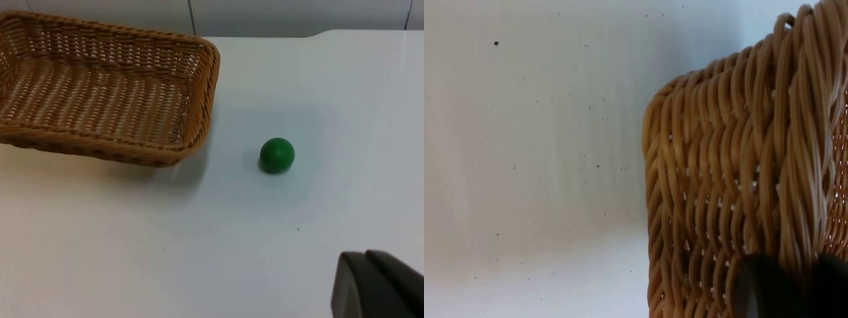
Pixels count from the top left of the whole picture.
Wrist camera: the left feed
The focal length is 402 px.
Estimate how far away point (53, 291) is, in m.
0.45
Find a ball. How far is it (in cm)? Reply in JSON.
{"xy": [277, 155], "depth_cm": 49.7}
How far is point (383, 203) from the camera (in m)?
0.47
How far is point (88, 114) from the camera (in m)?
0.57
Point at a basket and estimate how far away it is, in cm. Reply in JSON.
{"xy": [100, 93], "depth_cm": 60.0}
